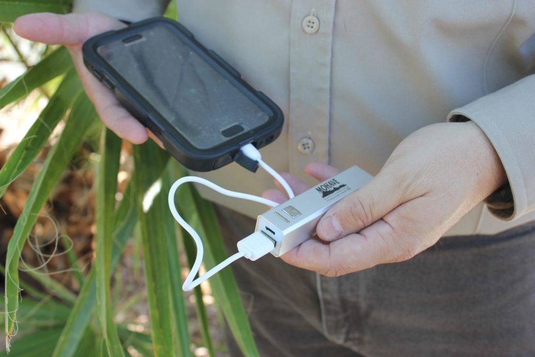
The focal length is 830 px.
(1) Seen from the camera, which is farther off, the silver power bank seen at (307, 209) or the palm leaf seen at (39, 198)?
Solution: the palm leaf
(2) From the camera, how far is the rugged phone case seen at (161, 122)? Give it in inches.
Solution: 22.3 inches
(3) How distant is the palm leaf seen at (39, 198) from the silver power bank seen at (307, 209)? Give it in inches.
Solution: 8.2 inches
